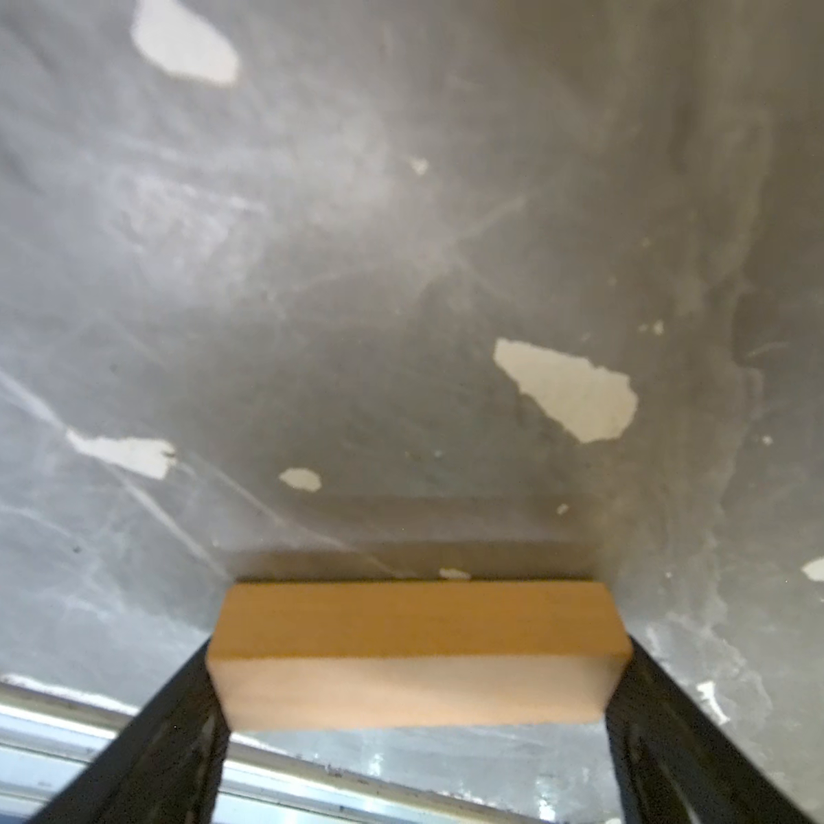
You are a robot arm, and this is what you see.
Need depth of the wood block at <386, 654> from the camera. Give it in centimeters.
7.9
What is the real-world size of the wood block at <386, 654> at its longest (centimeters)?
7.4
